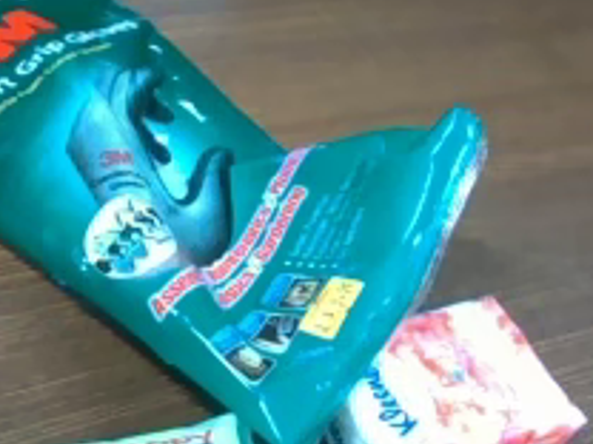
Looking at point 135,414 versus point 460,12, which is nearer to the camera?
point 135,414

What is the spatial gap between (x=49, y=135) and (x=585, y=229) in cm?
23.4

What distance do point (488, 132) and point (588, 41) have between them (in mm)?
133

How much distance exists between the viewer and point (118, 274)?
29.0cm

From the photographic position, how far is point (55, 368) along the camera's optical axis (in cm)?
29.4

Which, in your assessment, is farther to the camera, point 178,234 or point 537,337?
point 537,337

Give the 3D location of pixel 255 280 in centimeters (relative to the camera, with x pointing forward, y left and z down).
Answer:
(31.1, 1.5, 1.9)

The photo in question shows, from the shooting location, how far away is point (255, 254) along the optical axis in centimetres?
32.1

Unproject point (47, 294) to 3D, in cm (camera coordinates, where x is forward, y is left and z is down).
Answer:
(31.6, 8.8, 2.6)

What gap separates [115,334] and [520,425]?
131 mm

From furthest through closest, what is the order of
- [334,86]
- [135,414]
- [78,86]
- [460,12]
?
[460,12]
[334,86]
[78,86]
[135,414]

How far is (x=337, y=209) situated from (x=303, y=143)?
3.97 inches

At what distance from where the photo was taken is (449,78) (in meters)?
0.49

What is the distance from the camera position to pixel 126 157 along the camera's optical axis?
32.4 cm

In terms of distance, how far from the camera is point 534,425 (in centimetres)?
29.9

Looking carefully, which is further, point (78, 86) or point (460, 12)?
point (460, 12)

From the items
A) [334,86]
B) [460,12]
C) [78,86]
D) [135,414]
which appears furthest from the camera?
[460,12]

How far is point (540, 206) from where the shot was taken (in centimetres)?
42.7

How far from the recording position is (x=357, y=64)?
48.0 centimetres

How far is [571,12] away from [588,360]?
0.28 meters

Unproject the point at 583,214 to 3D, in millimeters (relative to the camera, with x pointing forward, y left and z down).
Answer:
(429, -122, -3)

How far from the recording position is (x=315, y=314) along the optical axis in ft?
0.95

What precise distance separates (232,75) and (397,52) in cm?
9.9
